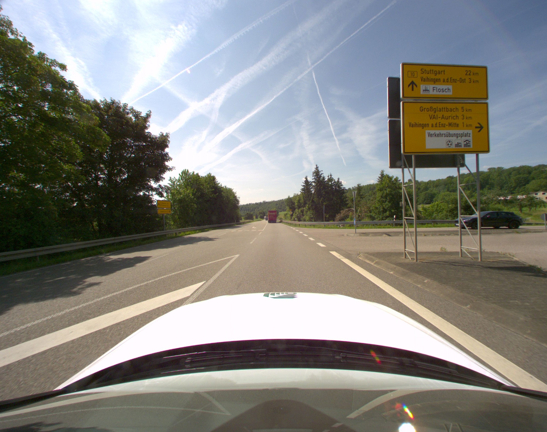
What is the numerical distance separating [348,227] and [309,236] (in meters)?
10.3

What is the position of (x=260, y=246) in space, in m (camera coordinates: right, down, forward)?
(-0.87, 1.59, 10.31)

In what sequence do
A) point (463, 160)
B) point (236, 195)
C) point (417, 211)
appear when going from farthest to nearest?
point (236, 195), point (417, 211), point (463, 160)

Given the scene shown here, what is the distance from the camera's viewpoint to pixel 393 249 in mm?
9006

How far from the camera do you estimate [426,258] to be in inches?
248

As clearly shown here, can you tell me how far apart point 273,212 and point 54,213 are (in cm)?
5342

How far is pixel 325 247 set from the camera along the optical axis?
9691 millimetres

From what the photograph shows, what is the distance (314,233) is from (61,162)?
1715 centimetres

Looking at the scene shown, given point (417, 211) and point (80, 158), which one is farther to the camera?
point (417, 211)

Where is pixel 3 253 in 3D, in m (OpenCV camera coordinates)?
(-9.52, 1.32, 7.11)

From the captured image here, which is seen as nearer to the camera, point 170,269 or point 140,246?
point 170,269

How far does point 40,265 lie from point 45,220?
2881 mm

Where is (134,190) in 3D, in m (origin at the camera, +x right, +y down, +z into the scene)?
(-11.78, -2.02, 16.92)

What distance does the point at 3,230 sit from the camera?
826cm

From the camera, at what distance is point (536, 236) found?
12546 mm

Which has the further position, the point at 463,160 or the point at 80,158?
the point at 80,158

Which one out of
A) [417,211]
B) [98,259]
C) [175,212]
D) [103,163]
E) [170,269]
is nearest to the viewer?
[170,269]

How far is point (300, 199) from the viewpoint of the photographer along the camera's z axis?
67389 mm

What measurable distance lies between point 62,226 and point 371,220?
1179 inches

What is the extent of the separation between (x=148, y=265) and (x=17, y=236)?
6629 mm

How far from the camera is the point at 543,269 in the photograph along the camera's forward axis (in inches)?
199

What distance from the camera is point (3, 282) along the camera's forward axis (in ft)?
19.0

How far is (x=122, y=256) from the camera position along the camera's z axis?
9147 mm
